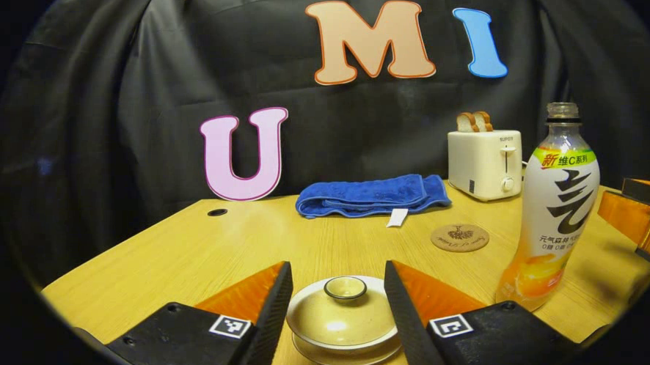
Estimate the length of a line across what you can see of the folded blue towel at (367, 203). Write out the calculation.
True size ≈ 33.4 cm
Edge pixels: (296, 210), (448, 196)
Apparent size = √((448 − 296)² + (210 − 196)²) = 153 px
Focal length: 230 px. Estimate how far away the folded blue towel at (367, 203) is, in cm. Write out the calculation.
Distance from the camera = focal length × true size ÷ apparent size = 230 × 33.4 ÷ 153 = 50.2 cm
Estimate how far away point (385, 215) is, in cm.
46.0
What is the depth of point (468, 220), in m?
0.365
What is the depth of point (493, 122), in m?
0.703
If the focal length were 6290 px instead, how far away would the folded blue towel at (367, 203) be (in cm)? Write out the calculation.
Distance from the camera = focal length × true size ÷ apparent size = 6290 × 33.4 ÷ 153 = 1373.1 cm
